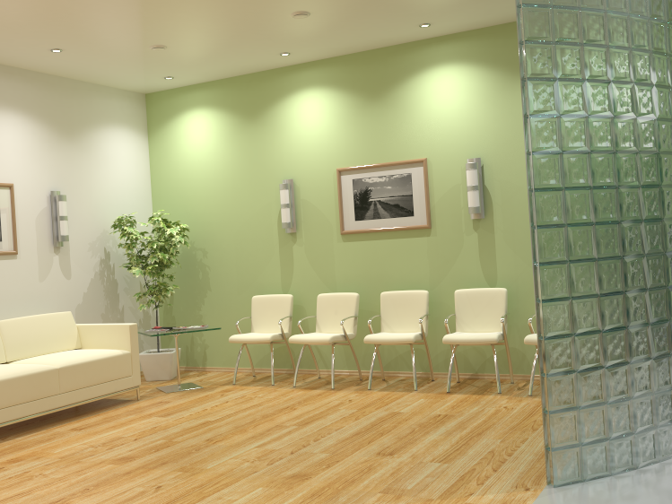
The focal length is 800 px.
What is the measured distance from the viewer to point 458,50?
775 cm

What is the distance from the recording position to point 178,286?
938 cm

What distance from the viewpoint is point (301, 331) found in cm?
807

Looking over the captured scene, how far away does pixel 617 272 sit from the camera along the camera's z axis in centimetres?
458

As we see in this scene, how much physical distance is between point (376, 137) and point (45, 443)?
4321 mm

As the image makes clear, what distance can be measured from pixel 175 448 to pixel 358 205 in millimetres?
3545

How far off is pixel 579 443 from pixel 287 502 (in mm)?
1615

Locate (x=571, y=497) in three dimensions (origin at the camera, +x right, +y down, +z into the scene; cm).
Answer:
(121, 126, 418)

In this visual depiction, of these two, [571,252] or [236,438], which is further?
[236,438]

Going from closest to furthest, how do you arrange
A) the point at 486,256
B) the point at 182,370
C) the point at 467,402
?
the point at 467,402
the point at 486,256
the point at 182,370

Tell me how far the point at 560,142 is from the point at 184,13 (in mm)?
3484

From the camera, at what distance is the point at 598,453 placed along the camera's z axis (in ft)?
14.7

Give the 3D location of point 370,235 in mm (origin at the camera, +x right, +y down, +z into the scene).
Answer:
(349, -172, 8241)

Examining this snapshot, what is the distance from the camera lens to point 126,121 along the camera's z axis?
9190 millimetres

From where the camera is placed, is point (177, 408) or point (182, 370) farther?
point (182, 370)

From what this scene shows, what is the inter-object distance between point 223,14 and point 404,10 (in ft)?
5.08

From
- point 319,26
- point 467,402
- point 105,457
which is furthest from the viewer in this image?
point 319,26

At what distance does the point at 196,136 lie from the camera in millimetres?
9190

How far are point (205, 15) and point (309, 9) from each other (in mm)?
861

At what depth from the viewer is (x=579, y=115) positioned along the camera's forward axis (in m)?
4.47

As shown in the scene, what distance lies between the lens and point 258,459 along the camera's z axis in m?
5.22

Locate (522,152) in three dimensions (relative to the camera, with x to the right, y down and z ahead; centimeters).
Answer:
(173, -93, 751)

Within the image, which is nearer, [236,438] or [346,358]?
[236,438]
